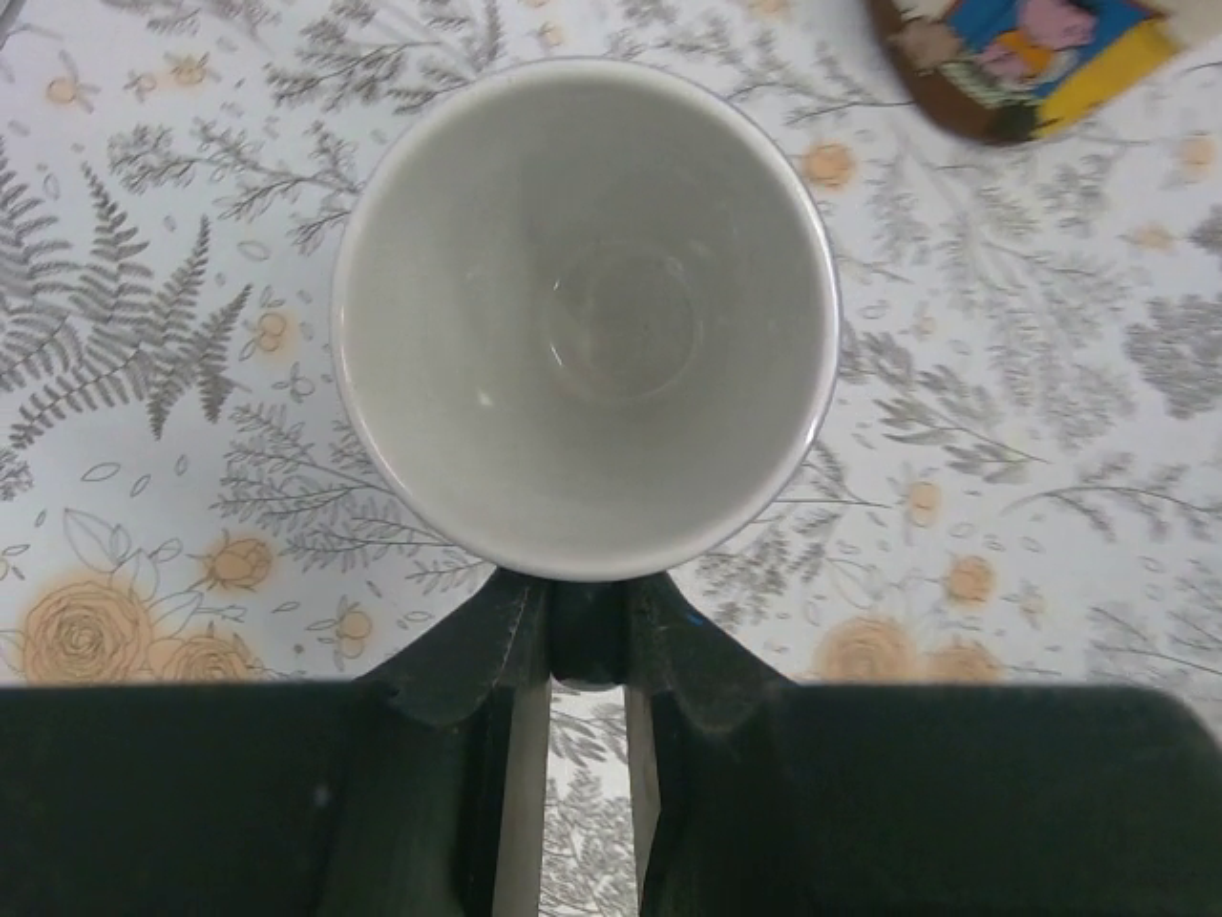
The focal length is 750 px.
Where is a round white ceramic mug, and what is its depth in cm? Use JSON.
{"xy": [587, 306], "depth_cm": 14.8}
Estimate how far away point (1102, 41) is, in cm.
23.4
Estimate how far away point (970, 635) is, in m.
0.294
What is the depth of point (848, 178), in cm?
29.3
